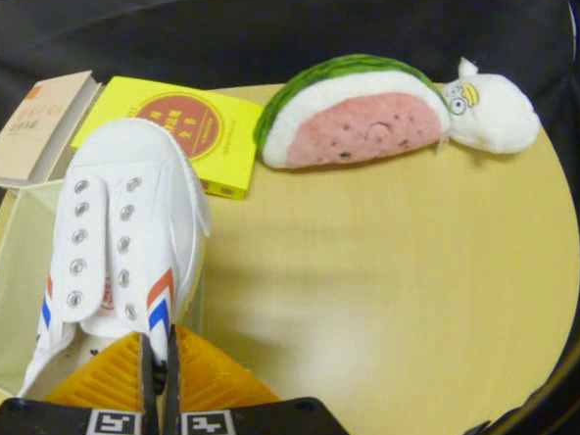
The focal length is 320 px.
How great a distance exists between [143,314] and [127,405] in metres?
0.053

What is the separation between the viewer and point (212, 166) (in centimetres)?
41.1

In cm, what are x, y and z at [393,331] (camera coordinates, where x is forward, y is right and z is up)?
(35.6, 14.3, -15.9)

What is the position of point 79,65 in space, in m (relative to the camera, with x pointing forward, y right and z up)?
(0.494, -0.426, 0.387)

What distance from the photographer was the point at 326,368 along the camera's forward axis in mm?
335

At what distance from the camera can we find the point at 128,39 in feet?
1.560

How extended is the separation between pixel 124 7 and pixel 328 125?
0.459 m

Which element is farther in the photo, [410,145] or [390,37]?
[390,37]

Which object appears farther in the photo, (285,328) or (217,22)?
(217,22)

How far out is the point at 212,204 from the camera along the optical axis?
1.469 ft

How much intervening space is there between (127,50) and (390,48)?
0.569 m

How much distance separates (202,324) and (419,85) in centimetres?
46.1

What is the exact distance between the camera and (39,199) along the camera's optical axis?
0.928ft

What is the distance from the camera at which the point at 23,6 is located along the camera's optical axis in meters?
0.307

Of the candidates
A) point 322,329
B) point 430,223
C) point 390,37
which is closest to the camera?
point 322,329

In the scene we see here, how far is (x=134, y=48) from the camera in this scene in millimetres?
499

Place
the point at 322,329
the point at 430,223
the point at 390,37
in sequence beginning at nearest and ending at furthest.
1. the point at 322,329
2. the point at 430,223
3. the point at 390,37

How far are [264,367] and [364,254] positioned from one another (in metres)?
0.201

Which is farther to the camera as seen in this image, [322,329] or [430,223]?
[430,223]

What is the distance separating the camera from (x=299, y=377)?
330 millimetres

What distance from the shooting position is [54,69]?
18.86 inches

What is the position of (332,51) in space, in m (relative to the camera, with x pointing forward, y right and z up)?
(0.580, 0.123, 0.385)

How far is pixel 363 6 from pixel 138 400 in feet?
2.276
